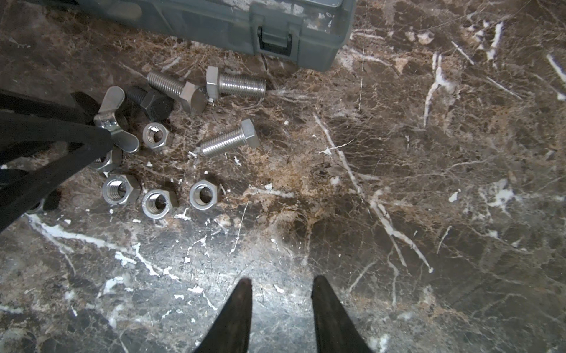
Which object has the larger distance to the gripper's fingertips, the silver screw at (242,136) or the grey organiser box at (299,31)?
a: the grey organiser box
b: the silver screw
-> a
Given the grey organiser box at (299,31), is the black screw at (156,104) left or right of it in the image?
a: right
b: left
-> b
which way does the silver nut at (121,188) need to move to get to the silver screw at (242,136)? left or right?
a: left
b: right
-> b
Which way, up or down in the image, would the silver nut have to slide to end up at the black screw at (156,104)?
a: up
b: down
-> a
